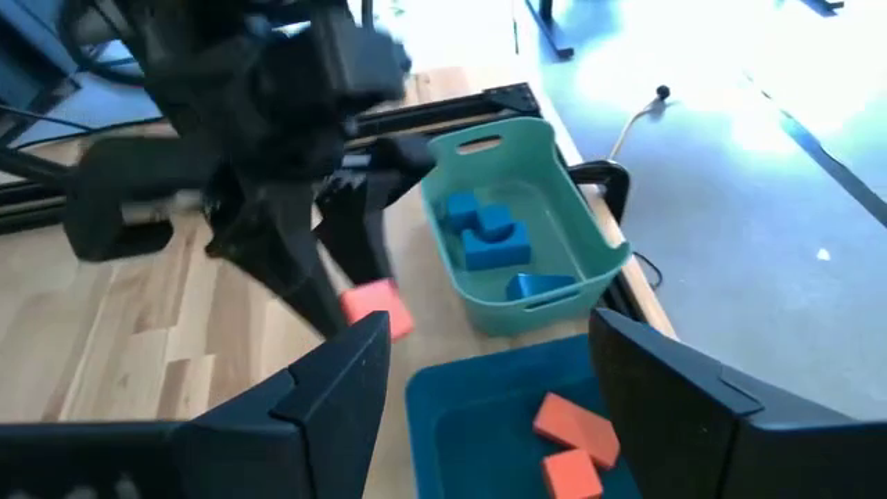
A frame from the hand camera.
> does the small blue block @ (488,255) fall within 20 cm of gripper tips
no
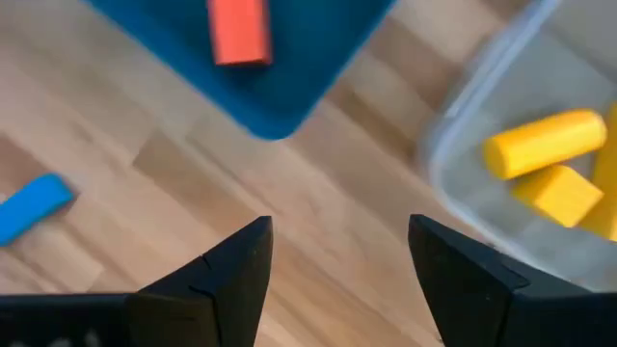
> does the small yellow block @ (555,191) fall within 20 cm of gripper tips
yes
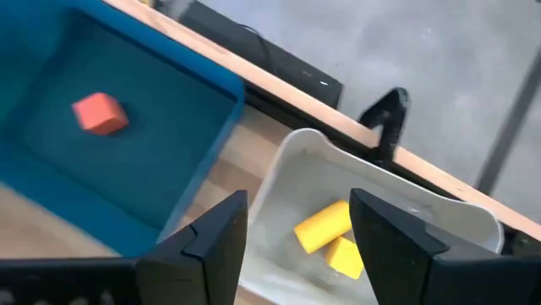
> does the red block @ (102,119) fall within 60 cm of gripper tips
yes
